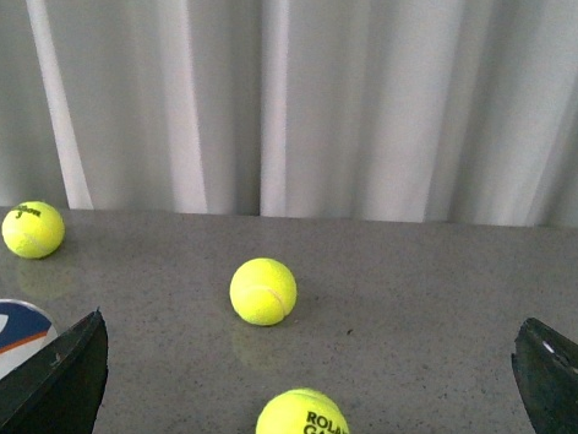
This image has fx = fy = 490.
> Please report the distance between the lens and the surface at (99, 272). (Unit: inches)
Roughly 22.5 inches from the viewpoint.
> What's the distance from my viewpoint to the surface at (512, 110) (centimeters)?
Roughly 65.2 centimeters.
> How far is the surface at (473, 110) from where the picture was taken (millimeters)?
It's roughly 670 millimeters from the lens.
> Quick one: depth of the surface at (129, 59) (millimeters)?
Estimated at 601 millimeters.
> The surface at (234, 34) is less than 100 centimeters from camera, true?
yes
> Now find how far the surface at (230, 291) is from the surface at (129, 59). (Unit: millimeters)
It's about 323 millimeters.
